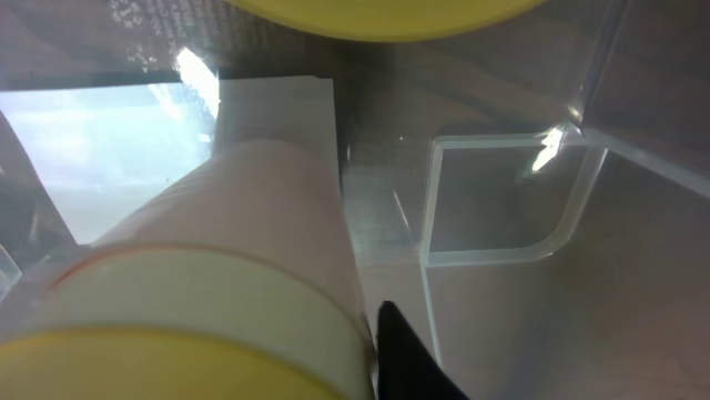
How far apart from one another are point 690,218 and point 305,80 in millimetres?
213

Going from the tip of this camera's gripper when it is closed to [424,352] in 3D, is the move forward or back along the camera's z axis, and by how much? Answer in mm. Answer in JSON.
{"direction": "back", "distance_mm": 25}

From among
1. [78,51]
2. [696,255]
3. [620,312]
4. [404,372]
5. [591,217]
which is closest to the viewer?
[404,372]

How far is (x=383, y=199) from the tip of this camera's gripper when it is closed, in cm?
8.4

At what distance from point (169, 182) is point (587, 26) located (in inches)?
7.03

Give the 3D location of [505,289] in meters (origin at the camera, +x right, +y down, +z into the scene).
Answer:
(0.091, 0.054, 0.212)

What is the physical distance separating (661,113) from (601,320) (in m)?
0.146

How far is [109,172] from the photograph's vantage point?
15.2 cm

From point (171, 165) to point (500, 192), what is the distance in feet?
0.492

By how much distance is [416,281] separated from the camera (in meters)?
0.203

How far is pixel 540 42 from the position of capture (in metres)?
0.135

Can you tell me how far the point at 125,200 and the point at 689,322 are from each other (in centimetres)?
35.2

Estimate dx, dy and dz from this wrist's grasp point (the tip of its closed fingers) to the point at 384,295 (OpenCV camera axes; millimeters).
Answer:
(19, 21, 112)

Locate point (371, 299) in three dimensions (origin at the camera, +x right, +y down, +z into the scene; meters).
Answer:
(0.011, 0.058, 0.209)

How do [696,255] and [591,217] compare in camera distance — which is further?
[696,255]

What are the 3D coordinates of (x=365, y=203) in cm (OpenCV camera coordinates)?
(0.7, 0.3, 17.1)

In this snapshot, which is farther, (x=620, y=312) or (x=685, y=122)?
(x=620, y=312)

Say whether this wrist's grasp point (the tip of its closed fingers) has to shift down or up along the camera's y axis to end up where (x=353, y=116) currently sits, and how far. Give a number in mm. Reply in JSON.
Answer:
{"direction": "up", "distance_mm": 68}

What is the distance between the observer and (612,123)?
15.6cm

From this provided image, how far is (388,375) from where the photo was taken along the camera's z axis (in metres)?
0.065

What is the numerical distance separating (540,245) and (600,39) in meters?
0.104

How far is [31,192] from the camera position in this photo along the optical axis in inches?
6.14

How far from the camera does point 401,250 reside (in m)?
0.189

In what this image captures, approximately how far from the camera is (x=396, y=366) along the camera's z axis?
0.066 m

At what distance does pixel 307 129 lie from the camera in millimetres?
148

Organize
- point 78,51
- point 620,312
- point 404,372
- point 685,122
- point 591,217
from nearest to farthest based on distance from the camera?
point 404,372 < point 78,51 < point 685,122 < point 591,217 < point 620,312

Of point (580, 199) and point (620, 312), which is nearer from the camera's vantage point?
point (580, 199)
